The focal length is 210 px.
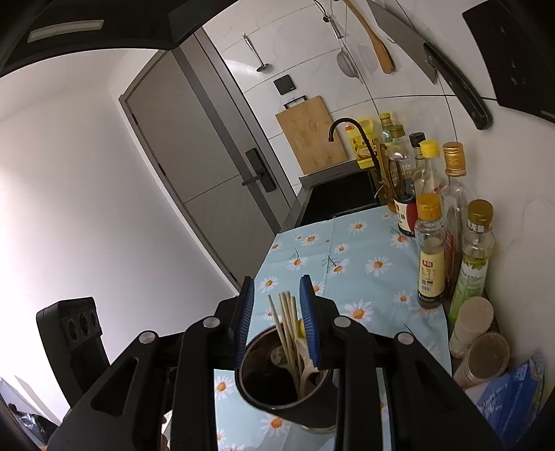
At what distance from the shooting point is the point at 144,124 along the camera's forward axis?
4.050 feet

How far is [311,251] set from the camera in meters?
0.608

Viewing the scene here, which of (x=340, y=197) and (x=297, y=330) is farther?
(x=340, y=197)

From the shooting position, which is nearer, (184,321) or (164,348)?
(164,348)

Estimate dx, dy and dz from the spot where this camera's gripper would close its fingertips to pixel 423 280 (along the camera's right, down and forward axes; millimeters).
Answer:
(227, 40, 134)

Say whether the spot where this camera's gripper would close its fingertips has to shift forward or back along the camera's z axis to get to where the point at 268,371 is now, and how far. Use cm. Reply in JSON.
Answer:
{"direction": "forward", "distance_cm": 8.7}

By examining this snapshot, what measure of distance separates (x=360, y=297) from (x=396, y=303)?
0.256ft

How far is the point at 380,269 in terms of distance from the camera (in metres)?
0.421

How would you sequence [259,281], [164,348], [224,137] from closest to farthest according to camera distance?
[164,348] < [259,281] < [224,137]

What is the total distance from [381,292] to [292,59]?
3.485ft

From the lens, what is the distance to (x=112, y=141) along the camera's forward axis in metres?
1.148

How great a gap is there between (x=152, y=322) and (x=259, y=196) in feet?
3.788

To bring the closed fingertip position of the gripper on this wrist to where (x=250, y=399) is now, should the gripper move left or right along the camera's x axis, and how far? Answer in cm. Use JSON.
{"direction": "left", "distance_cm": 2.4}

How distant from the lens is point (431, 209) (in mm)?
206

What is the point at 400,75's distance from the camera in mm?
304

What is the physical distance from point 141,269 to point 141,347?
59.02 inches

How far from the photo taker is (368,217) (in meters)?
0.609

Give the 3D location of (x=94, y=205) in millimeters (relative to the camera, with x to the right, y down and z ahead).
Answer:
(-1178, -163, 1013)

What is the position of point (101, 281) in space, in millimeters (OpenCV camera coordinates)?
(-1080, 318, 971)

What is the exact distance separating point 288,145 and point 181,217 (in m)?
1.054

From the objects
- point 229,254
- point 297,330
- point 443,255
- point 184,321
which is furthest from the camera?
point 229,254

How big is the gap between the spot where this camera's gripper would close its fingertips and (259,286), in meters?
0.467

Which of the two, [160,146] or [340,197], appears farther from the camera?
[160,146]

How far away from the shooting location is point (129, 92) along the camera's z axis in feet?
3.553

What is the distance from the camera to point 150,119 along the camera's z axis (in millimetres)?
1207

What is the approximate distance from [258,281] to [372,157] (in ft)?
2.372

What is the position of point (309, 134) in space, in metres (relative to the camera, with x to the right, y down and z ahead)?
(0.178, -0.487, 0.996)
